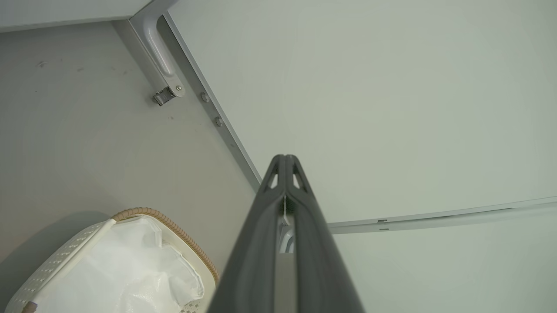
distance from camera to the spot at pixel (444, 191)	68.3 centimeters.
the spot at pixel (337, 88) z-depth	58.8 centimeters.
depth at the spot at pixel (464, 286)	94.0 centimeters.
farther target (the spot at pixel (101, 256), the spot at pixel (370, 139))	The spot at pixel (370, 139).
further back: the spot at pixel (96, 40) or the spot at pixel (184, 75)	The spot at pixel (184, 75).
